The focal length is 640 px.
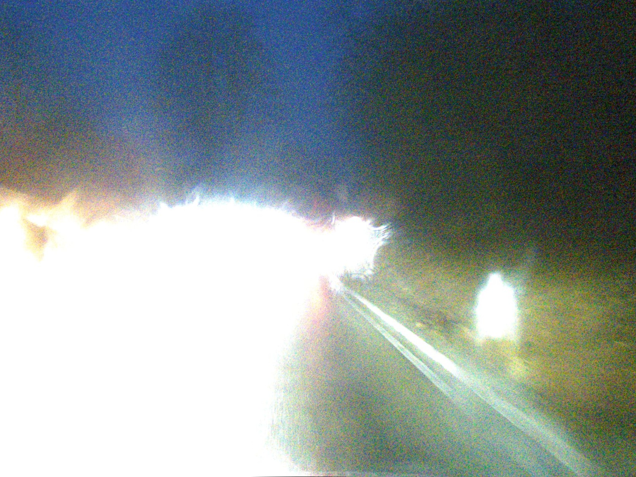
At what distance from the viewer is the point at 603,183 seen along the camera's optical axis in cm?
1358

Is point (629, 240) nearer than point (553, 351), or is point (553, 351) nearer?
point (553, 351)

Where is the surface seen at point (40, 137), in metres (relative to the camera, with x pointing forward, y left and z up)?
(35.87, 15.68, 5.43)

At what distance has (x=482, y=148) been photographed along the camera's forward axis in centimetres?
2287

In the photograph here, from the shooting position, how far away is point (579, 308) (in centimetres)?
932

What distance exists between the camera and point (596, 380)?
6.96 meters

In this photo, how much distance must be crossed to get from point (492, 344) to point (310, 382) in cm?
257

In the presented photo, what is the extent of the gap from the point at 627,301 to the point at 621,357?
184cm

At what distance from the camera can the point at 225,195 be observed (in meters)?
69.6

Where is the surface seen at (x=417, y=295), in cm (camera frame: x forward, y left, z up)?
(1677, -260, -141)

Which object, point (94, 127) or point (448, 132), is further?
point (94, 127)

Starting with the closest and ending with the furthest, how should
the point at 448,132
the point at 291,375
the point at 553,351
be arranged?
1. the point at 291,375
2. the point at 553,351
3. the point at 448,132

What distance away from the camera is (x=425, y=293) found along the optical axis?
54.4ft

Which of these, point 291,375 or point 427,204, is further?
point 427,204

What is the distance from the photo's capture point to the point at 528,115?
1767 cm

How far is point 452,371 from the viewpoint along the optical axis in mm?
7976

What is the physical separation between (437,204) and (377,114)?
17.8 feet

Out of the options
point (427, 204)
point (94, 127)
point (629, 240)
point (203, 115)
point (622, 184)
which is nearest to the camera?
point (629, 240)

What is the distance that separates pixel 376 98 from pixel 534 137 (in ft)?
32.2

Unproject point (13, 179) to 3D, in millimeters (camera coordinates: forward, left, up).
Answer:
(34579, 16589, 3063)

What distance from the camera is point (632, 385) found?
6.43 m

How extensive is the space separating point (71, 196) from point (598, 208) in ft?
93.3

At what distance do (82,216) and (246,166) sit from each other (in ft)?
218
